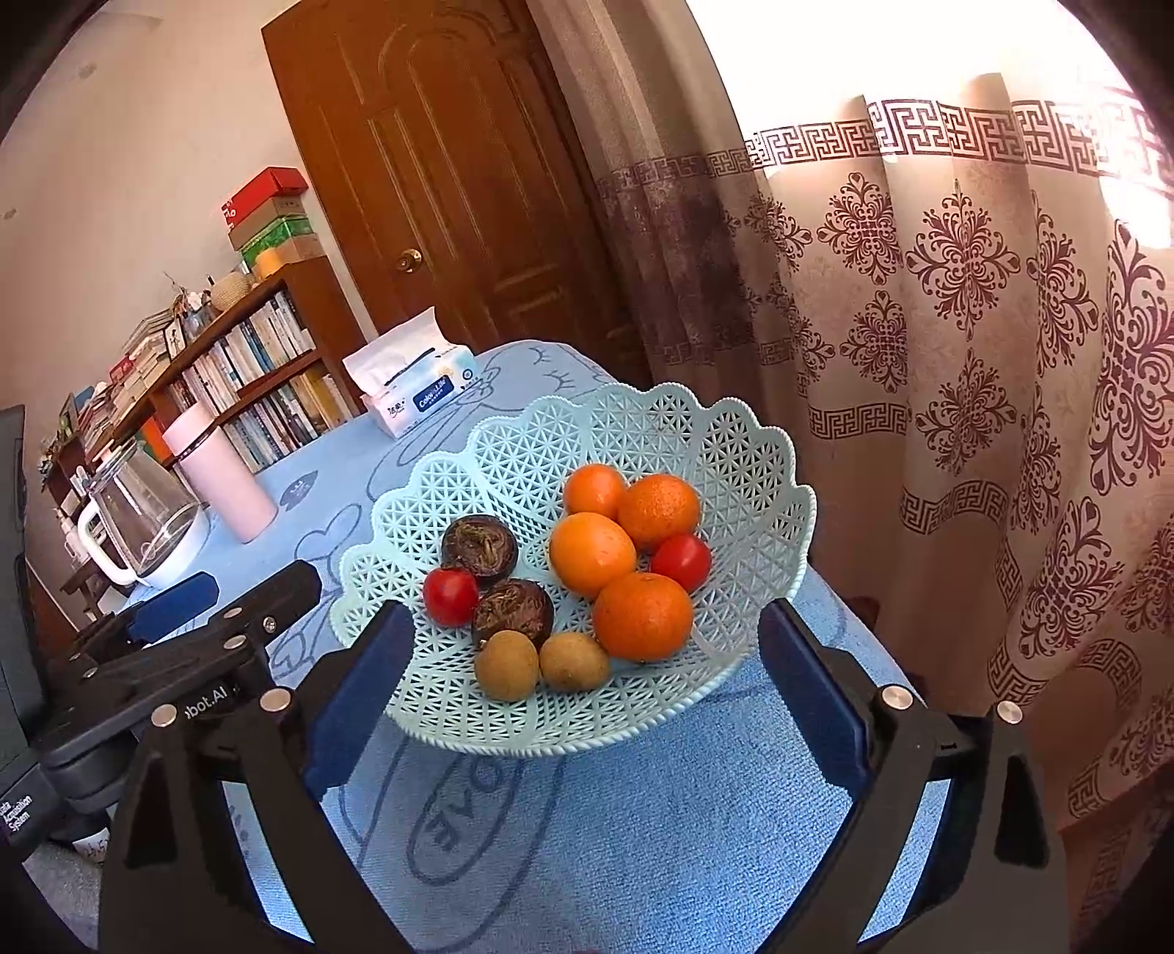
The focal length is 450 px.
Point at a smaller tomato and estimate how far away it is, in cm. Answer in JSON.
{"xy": [682, 558], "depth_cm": 18.6}
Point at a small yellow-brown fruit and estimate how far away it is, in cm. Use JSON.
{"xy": [572, 660], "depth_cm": 16.1}
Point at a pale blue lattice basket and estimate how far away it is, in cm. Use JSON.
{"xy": [511, 468], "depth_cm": 27.4}
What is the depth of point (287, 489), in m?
0.474
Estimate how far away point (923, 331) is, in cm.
29.8
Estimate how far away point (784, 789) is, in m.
0.108
